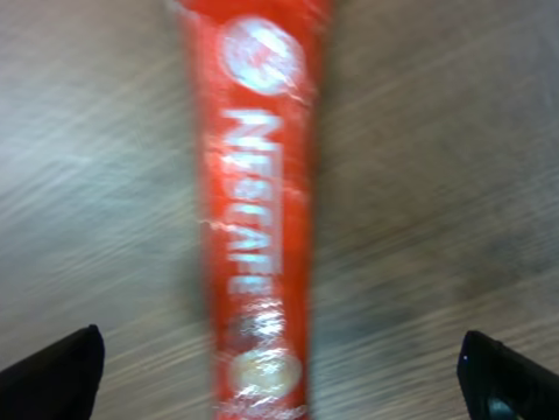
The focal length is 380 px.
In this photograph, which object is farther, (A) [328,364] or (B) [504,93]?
(A) [328,364]

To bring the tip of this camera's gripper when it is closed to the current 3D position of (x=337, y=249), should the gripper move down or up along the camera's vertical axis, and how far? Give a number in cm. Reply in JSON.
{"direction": "up", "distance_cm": 2.4}

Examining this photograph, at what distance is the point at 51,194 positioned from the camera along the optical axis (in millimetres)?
113

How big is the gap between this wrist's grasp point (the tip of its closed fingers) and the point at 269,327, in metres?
0.02

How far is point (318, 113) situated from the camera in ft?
0.32

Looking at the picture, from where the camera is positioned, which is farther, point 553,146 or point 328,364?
point 328,364

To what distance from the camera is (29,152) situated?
4.34 inches

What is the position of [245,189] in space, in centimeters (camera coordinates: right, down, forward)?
(-0.9, -0.6, 10.3)

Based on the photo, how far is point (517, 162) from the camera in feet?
0.31

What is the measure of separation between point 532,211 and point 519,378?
0.04 meters

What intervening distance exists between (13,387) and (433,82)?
108 mm

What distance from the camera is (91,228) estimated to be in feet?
0.37

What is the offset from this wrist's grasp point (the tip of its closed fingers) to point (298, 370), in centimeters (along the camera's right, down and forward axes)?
(0.6, 1.5, 2.1)

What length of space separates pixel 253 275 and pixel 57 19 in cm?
8.7

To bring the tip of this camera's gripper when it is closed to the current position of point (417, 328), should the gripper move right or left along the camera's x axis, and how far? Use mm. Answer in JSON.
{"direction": "right", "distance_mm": 39}

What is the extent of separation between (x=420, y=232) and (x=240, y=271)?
2.02 inches

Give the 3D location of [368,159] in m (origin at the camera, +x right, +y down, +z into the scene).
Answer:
(0.023, -0.013, 0.098)

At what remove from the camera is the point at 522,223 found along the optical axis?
97 millimetres

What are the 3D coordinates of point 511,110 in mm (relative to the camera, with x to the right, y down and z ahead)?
(57, -24, 91)

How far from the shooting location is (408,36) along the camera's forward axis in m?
0.09

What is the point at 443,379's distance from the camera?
0.11 meters

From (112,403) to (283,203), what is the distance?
0.09m

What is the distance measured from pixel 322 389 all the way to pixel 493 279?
6.0 cm

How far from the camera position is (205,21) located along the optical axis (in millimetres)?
93
